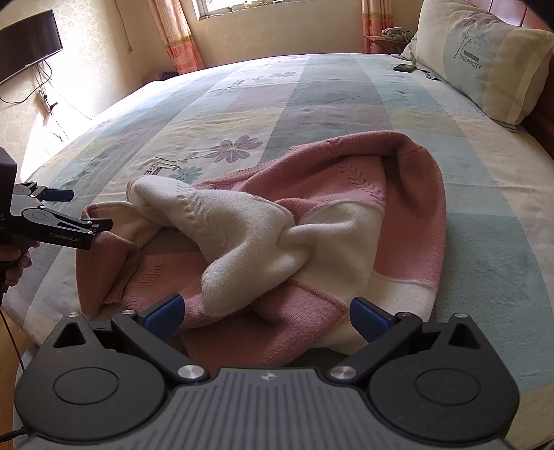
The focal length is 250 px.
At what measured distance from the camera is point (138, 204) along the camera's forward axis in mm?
295

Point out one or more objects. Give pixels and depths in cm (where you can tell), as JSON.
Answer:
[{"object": "wall screen", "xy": [28, 42]}, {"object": "small dark phone", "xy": [404, 68], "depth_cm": 82.3}, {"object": "patchwork flower bedsheet", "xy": [346, 97], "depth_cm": 57.8}, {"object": "pillow", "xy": [485, 62]}]

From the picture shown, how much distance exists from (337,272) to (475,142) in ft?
1.584

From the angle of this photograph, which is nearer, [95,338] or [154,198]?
[95,338]

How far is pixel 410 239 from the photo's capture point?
253 mm

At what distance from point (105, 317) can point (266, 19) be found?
8.715ft

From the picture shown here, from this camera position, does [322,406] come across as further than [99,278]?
No

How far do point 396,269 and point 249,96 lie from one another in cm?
67.7

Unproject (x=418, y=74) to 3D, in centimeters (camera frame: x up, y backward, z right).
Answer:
(65.1, -74.6, 59.9)

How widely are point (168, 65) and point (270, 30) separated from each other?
110.2 cm

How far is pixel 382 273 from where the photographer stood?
23.9 cm

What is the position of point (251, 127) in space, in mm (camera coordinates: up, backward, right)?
(243, -531, -34)

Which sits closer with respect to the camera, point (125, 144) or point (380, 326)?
point (380, 326)

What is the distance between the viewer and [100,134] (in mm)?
835

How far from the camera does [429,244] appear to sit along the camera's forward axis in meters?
0.239

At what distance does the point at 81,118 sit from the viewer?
62.22 inches

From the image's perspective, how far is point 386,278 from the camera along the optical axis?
9.22 inches

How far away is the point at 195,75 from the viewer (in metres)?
1.284
